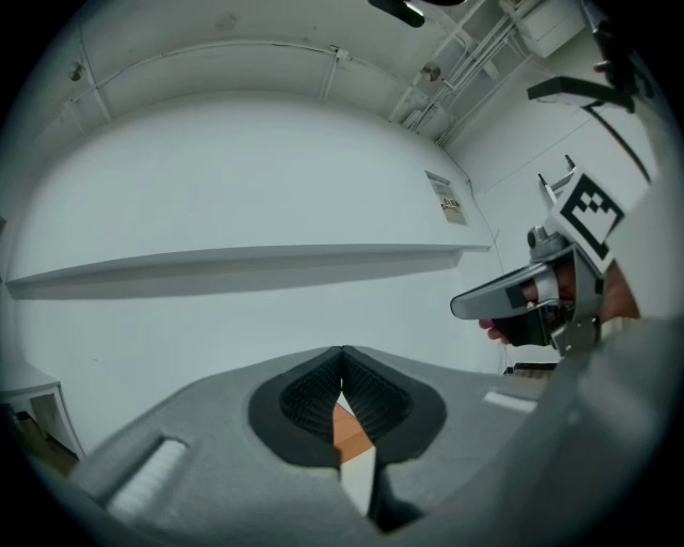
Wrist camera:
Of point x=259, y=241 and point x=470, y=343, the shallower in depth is point x=259, y=241.
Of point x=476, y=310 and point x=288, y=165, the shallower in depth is point x=476, y=310.
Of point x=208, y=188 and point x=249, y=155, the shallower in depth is point x=208, y=188.
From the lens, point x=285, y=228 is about 670 millimeters away.
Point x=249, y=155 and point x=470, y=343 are 2092 millimeters apart.
